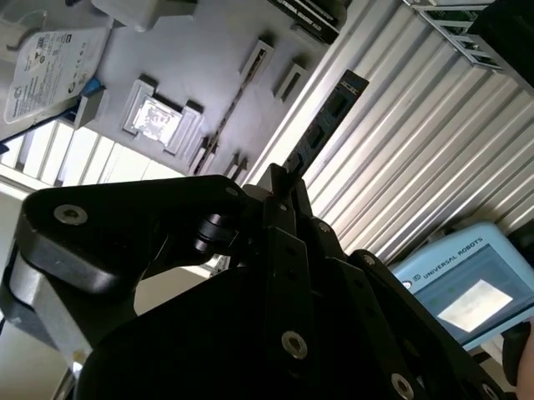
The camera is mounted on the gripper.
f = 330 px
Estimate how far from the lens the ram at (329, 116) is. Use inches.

5.3 in

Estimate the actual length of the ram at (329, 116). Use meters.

0.049 m

